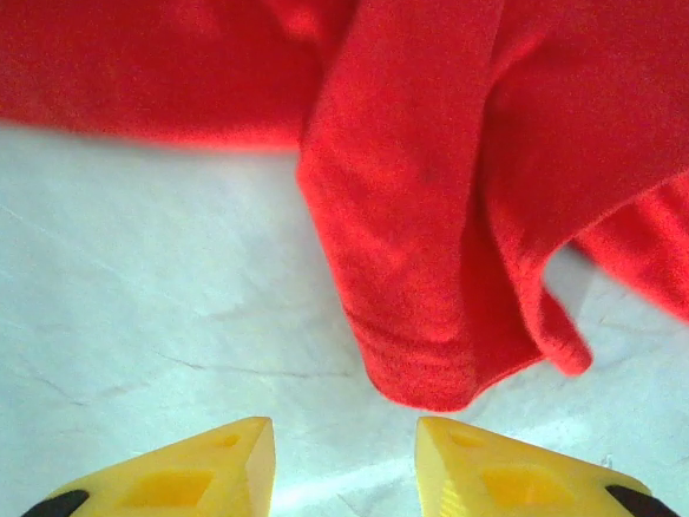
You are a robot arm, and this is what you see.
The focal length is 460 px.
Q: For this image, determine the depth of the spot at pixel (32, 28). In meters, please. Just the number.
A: 0.141
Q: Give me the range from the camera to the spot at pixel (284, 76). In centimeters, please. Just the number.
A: 15.0
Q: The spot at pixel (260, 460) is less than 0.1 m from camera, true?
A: Yes.
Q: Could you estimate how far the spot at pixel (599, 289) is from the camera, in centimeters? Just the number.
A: 17.3
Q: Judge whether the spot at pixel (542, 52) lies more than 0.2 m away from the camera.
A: No.
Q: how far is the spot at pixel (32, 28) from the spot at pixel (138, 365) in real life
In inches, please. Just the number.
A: 4.3
